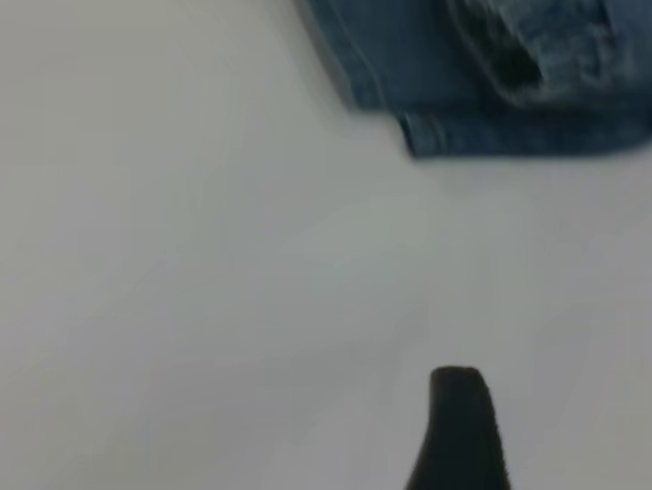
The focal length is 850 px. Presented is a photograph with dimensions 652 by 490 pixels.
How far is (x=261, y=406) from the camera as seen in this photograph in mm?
434

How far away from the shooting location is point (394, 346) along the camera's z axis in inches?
17.57

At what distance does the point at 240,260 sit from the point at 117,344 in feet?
0.26

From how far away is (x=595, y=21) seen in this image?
1.484 ft

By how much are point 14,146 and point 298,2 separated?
0.657ft

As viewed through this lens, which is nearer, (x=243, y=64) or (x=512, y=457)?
(x=512, y=457)

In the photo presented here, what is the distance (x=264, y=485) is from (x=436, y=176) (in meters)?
0.20

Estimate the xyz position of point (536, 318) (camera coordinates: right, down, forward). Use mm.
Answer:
(113, 40, 453)

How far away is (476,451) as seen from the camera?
10.1 centimetres

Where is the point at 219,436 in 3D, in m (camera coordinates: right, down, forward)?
(-0.053, 0.096, 0.427)

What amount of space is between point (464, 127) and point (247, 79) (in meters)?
0.14

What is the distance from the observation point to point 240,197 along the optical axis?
491 mm

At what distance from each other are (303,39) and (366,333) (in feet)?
0.67

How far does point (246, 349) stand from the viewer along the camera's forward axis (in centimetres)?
44.8

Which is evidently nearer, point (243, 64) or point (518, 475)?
point (518, 475)

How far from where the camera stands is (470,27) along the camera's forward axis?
51.5 centimetres

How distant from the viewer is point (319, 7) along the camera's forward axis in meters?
0.54

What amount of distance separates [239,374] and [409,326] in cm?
9.3

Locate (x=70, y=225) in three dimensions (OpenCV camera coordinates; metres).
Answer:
(-0.144, -0.011, 0.485)

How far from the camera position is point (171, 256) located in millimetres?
474
